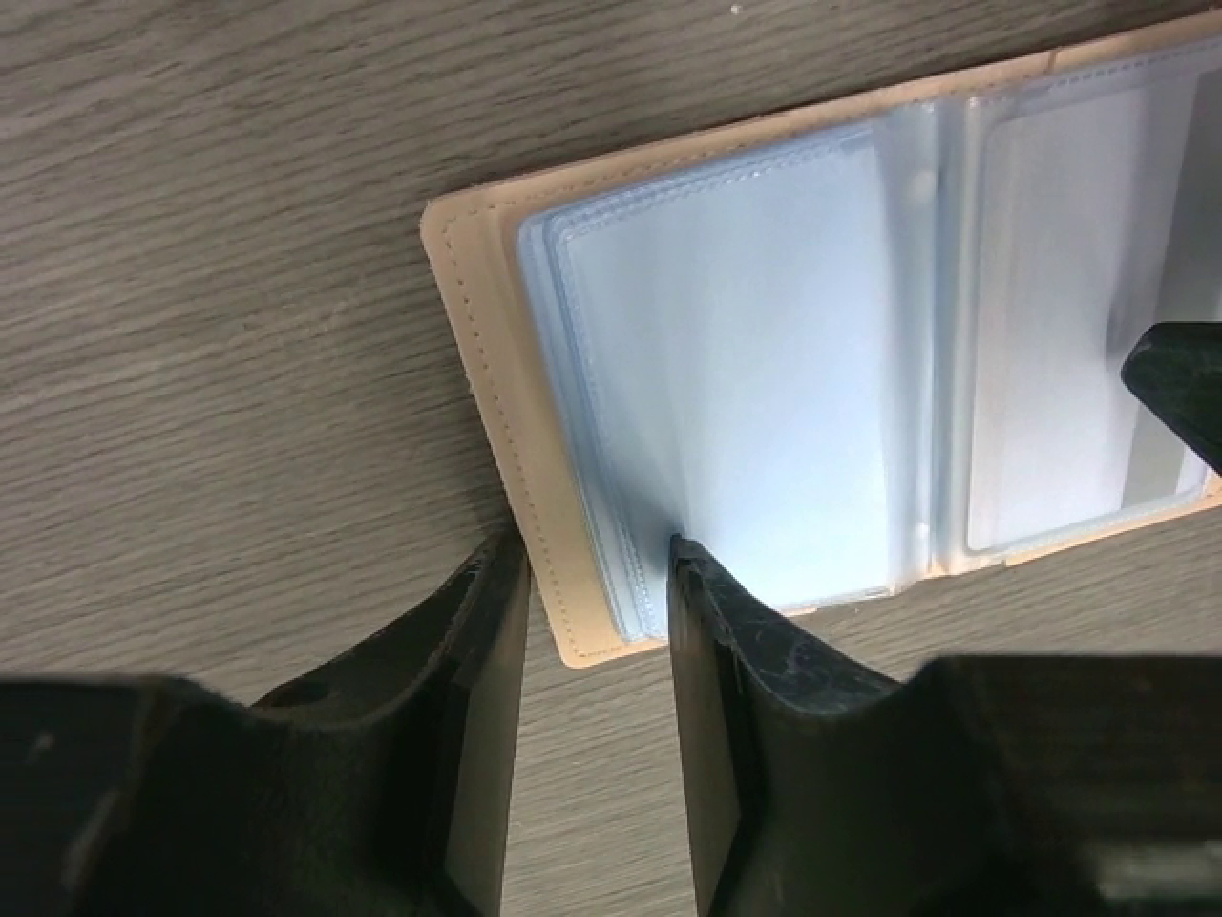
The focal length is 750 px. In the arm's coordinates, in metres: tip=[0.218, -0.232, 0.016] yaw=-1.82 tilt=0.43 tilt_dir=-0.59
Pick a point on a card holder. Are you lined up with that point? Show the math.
Card holder: pixel (833, 348)
Where the gripper would land: (595, 552)
Offset right in the image ≈ 0.043 m
Offset up in the image ≈ 0.041 m
Image right, in the arm's axes = (cos(yaw), sin(yaw)) = (cos(-1.82), sin(-1.82)) = (-0.247, -0.969)
Image up, in the arm's axes = (-sin(yaw), cos(yaw)) = (0.969, -0.247)
Move = offset right × image right + offset up × image up = 0.043 × (-0.247, -0.969) + 0.041 × (0.969, -0.247) = (0.029, -0.052) m
Target = tip + move = (0.218, -0.232) + (0.029, -0.052) = (0.247, -0.284) m
Length of the move = √(0.029² + (-0.052)²) = 0.060 m
Lined up (within 0.02 m)? 0.060 ≥ 0.02, so no
